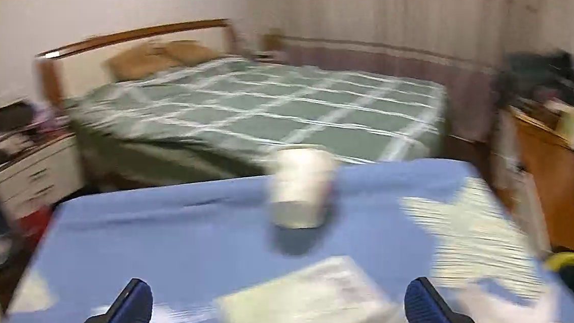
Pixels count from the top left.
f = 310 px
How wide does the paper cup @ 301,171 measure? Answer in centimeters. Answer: Approx. 6.9 cm.
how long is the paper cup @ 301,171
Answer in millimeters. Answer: Approx. 101 mm.
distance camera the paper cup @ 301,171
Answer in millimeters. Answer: Approx. 354 mm.
